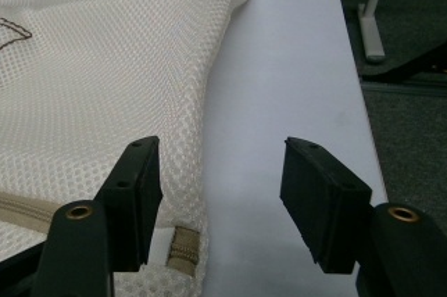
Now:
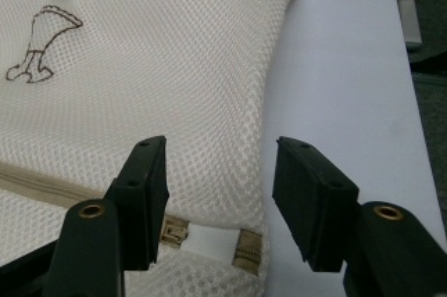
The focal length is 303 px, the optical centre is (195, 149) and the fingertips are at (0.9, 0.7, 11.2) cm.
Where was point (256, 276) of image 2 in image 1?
[191, 277]
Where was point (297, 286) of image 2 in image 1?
[242, 286]
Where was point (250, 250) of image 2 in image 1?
[185, 249]
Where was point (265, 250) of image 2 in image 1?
[203, 248]
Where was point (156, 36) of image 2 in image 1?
[104, 43]
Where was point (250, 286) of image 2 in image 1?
[184, 288]
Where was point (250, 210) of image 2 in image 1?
[185, 205]
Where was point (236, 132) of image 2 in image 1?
[172, 126]
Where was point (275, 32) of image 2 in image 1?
[216, 29]
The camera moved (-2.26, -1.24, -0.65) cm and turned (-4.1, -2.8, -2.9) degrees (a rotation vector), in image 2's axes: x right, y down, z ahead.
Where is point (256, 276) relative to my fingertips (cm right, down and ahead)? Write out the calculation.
In image 1: (191, 277)
Lens distortion: small
With the camera's turn undone = (191, 277) rotated by (4.1, 2.8, 2.9) degrees = (200, 252)
Shift in x = 200 - 256 = -56 px
Pixels from centre = 200 - 195 = 5 px
Depth = (focal length × move right - pixels from centre × move ahead) / shift = (303 × (-2.26) - 5 × (-0.65)) / (-56) = (-684.78 - (-3.25)) / (-56) = -681.53 / (-56) = 12.2 cm
Right of the camera = (x - centre x) × depth / focal length = (256 - 195) × 12.2 / 303 = 2.5 cm
Down from the camera = (y - centre y) × depth / focal length = (276 - 149) × 12.2 / 303 = 5.1 cm
From the fingertips = (right, down, depth) - fingertips = (2.5, 5.1, 12.2) - (0.9, 0.7, 11.2) = (1.6, 4.4, 1.0) cm
Between the fingers? no
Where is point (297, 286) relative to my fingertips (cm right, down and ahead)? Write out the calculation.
In image 1: (242, 286)
Lens distortion: small
With the camera's turn undone = (242, 286) rotated by (4.1, 2.8, 2.9) degrees = (249, 264)
Shift in x = 249 - 297 = -48 px
Pixels from centre = 249 - 195 = 54 px
Depth = (focal length × move right - pixels from centre × move ahead) / shift = (303 × (-2.26) - 54 × (-0.65)) / (-48) = (-684.78 - (-35.1)) / (-48) = -649.68 / (-48) = 13.5 cm
Right of the camera = (x - centre x) × depth / focal length = (297 - 195) × 13.5 / 303 = 4.5 cm
Down from the camera = (y - centre y) × depth / focal length = (286 - 149) × 13.5 / 303 = 6.1 cm
From the fingertips = (right, down, depth) - fingertips = (4.5, 6.1, 13.5) - (0.9, 0.7, 11.2) = (3.6, 5.4, 2.3) cm
Between the fingers? no
